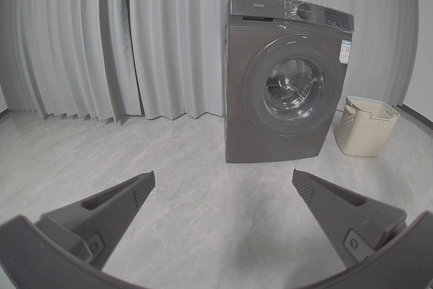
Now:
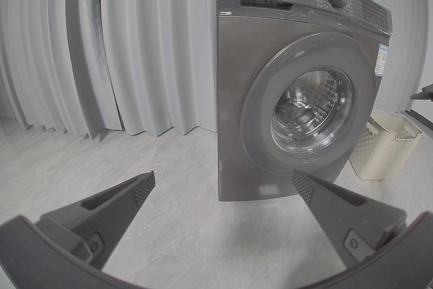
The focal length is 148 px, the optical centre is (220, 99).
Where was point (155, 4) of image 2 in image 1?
[175, 11]
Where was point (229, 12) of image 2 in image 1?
[235, 25]
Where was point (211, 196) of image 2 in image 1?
[220, 160]
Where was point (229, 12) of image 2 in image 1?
[235, 24]
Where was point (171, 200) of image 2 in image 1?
[187, 164]
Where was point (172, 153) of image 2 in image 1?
[186, 132]
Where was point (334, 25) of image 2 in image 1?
[303, 29]
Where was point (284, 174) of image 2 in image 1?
[275, 137]
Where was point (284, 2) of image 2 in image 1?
[268, 17]
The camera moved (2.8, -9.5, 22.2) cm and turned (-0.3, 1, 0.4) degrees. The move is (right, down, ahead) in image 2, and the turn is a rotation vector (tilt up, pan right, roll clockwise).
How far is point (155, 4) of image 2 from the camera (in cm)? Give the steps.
Same point in image 1: (175, 11)
Lens distortion: too large to triangulate
Depth ≈ 74.6 cm
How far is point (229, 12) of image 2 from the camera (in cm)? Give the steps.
Same point in image 1: (235, 24)
Lens distortion: too large to triangulate
Depth ≈ 29.2 cm
